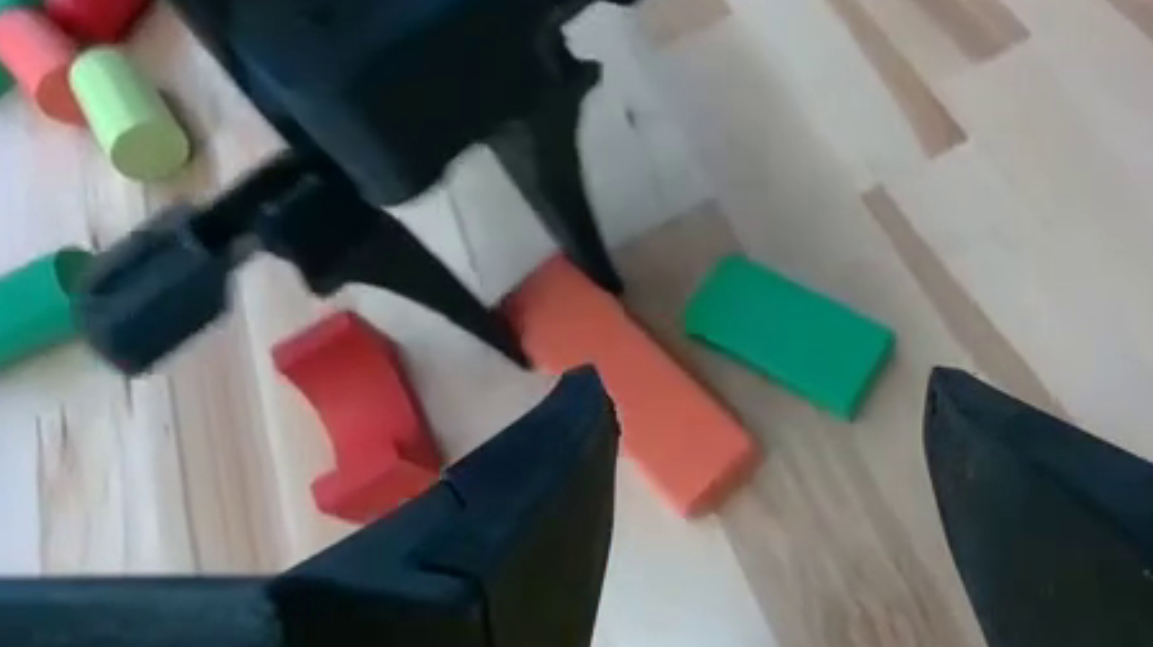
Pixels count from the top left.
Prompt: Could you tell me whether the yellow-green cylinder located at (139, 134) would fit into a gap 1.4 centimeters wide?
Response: No

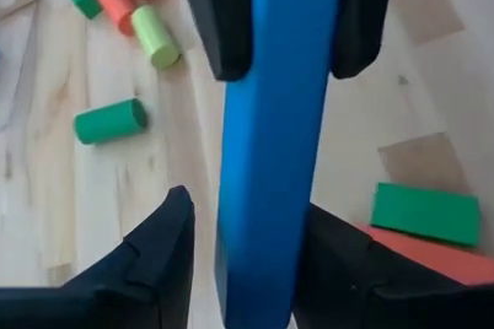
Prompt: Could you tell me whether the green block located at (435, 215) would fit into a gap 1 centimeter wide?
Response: No

